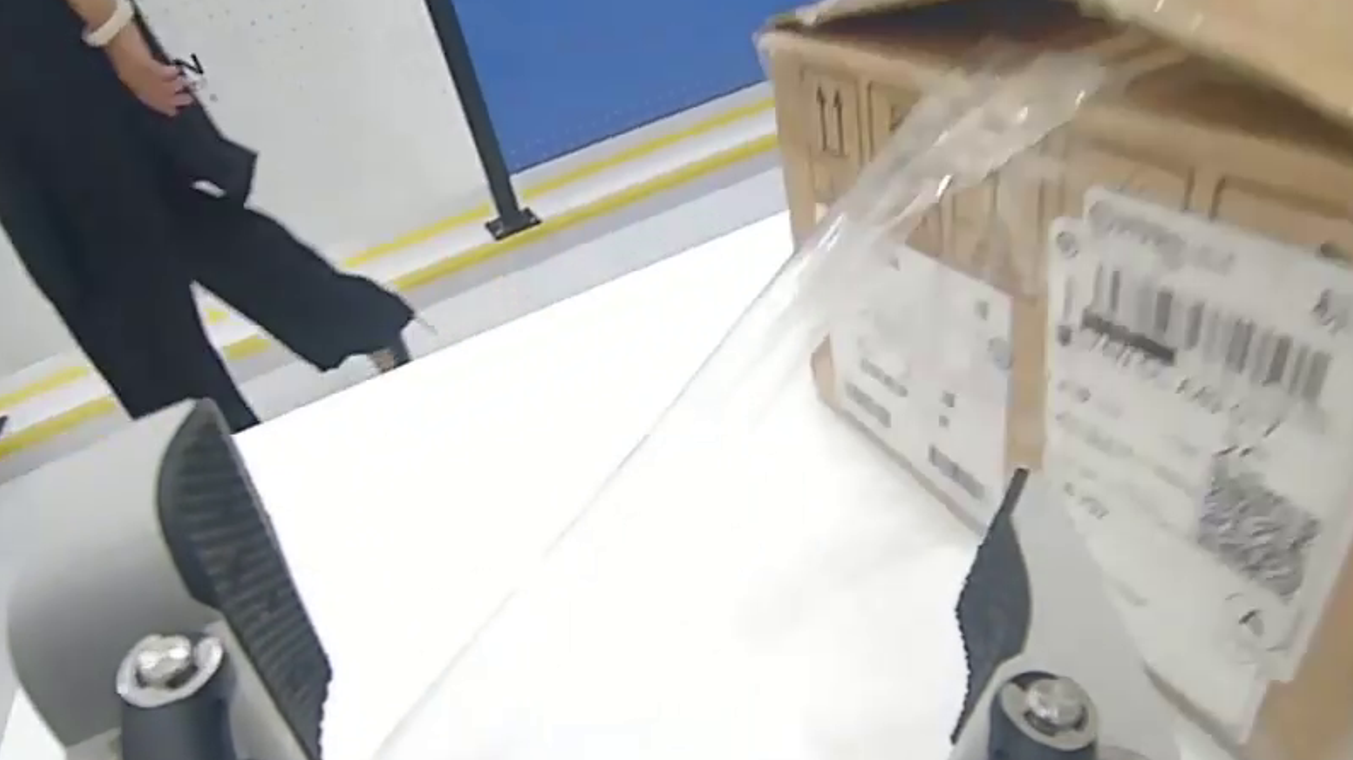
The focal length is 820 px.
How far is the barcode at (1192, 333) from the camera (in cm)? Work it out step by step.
Physical span ≈ 5.0 cm
Opposite edges: (1094, 295), (1325, 385)
Apparent span = √((1325 - 1094)² + (385 - 295)²) = 248 px
Distance from the camera = focal length · physical span / apparent span = 820 · 5.0 / 248 = 16.5 cm
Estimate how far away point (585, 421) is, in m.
0.42
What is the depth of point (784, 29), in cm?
27.8
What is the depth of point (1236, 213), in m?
0.14
